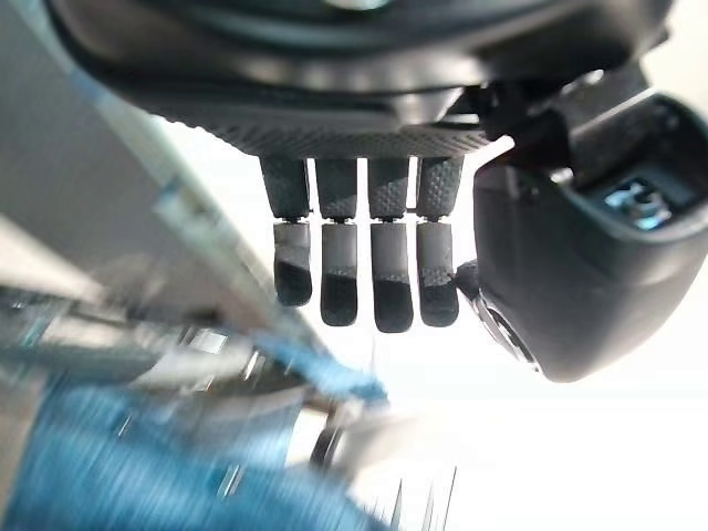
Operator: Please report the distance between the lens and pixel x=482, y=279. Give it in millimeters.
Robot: It's about 83 mm away.
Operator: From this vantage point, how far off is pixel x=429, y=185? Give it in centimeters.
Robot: The depth is 12 cm.
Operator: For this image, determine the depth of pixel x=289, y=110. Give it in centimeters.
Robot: It's roughly 6 cm from the lens.
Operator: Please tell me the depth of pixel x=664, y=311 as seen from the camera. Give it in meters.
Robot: Estimated at 0.06 m.
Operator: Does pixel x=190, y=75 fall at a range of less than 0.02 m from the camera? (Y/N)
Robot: N.
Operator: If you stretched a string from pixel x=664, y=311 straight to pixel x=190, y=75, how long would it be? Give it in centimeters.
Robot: Looks like 9 cm.
